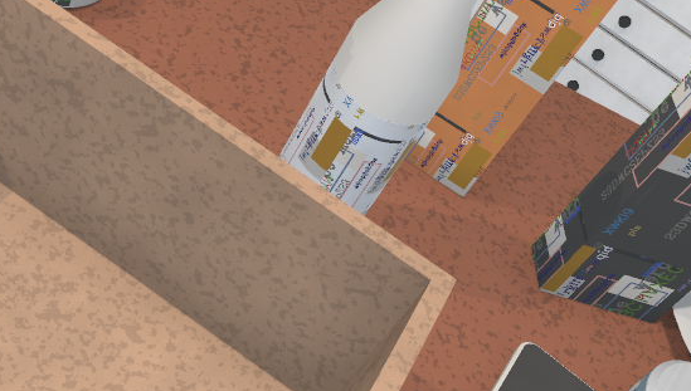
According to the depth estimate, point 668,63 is 223.5 centimetres from the camera.
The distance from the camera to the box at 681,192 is 58.6 centimetres.
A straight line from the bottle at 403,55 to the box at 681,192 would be 20.4 centimetres long.
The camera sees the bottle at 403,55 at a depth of 48.3 centimetres.
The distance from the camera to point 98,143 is 47.2 centimetres.
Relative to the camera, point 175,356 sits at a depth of 49.5 centimetres.
